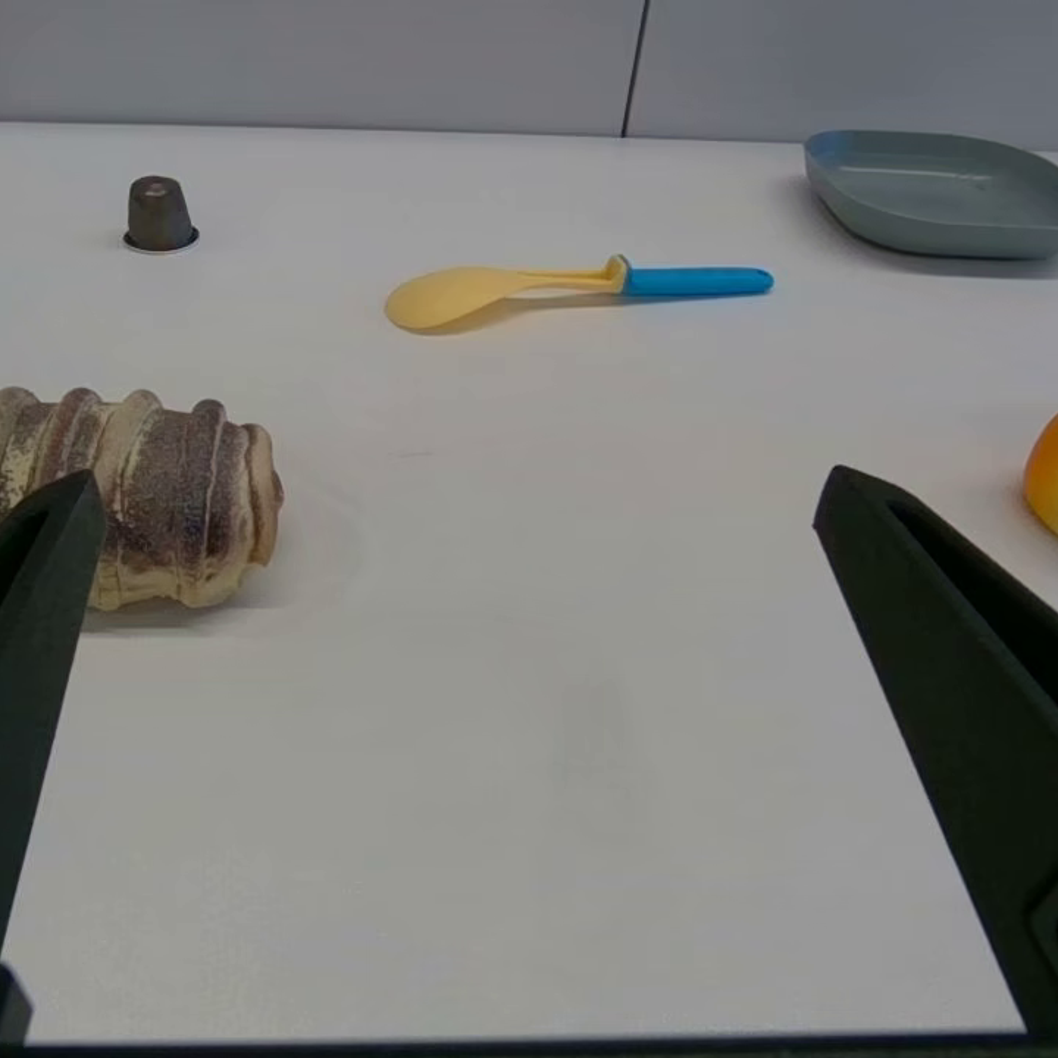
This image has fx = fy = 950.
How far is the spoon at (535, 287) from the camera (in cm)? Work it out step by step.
Actual size ≈ 15.4 cm
Opposite edges: (386, 304), (726, 267)
Apparent size = √((726 − 386)² + (304 − 267)²) = 342 px
Depth = focal length × actual size / apparent size = 950 × 15.4 / 342 = 42.8 cm
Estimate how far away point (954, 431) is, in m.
0.347
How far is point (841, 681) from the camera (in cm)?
25.3
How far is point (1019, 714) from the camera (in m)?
0.081
